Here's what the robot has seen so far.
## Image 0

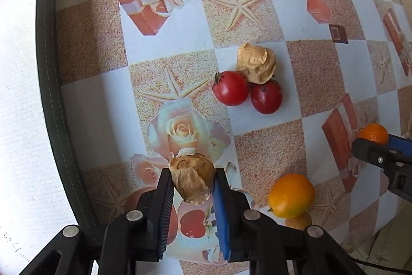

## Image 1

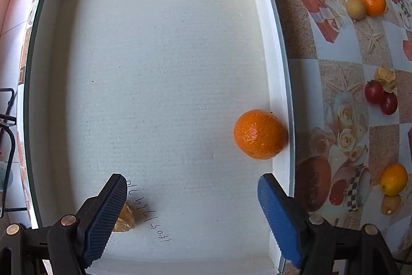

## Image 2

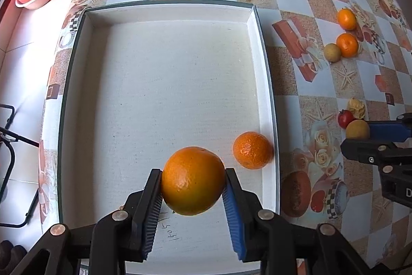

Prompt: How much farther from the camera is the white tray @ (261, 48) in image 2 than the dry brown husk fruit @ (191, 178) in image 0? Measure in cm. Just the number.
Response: 11.0

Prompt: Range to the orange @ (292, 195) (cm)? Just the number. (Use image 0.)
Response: 13.8

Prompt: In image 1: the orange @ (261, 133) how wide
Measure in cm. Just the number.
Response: 3.7

